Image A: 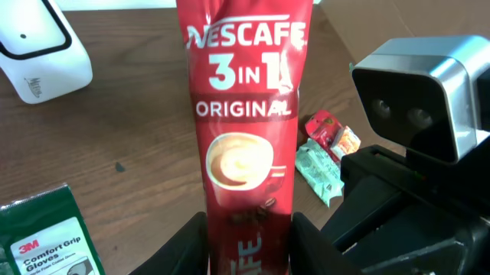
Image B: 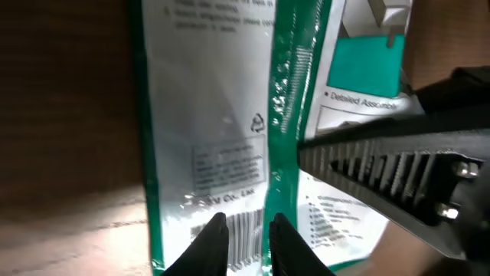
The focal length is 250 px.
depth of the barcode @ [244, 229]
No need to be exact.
12cm.
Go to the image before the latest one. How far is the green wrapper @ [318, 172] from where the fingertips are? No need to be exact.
43cm.
